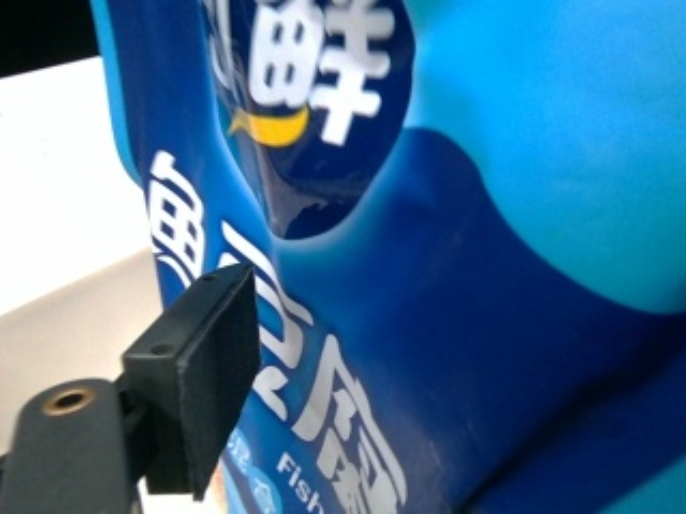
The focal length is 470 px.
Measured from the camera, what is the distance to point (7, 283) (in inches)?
11.22

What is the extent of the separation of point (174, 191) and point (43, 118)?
1.454ft

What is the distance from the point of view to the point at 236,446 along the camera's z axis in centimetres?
13.9

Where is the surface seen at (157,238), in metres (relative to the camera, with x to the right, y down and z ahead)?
(-0.056, -0.006, 0.147)

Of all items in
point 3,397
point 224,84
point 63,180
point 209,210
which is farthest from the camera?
point 63,180

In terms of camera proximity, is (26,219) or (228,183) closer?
(228,183)

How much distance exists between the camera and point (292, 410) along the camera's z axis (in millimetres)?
107

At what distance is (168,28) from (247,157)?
45 millimetres

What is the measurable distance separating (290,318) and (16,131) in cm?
35.2

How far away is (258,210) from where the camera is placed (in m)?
0.105

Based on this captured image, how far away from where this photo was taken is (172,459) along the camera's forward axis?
0.076 m

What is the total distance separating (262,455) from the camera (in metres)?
0.122

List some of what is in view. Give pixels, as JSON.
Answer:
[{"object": "pouch", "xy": [567, 266]}]

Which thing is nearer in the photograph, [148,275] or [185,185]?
[185,185]

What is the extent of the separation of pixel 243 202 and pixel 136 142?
56mm

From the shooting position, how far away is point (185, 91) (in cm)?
11.9

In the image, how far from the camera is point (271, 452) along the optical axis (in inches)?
4.80

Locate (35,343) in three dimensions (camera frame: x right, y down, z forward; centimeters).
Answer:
(-13.4, 3.8, 21.3)
